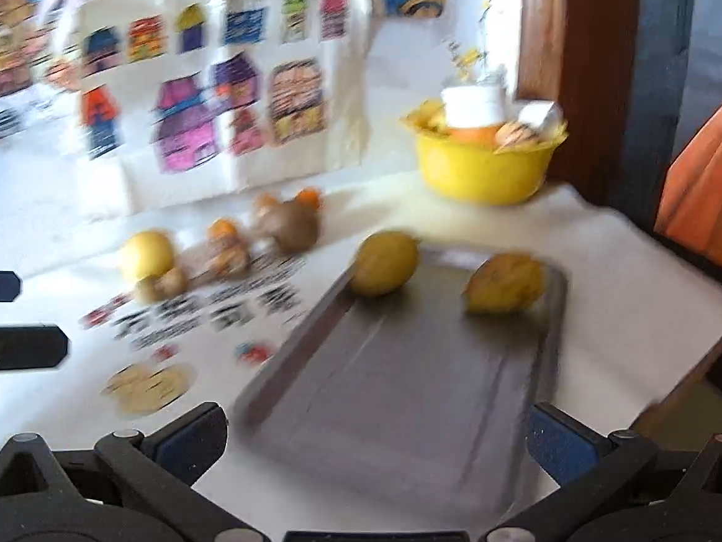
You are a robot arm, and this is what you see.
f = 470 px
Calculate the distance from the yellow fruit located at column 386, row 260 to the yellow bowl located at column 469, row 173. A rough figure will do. about 20cm
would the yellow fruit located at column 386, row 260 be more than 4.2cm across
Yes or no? yes
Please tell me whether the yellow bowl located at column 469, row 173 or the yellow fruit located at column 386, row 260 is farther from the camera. the yellow bowl
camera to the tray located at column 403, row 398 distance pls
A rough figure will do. about 33cm
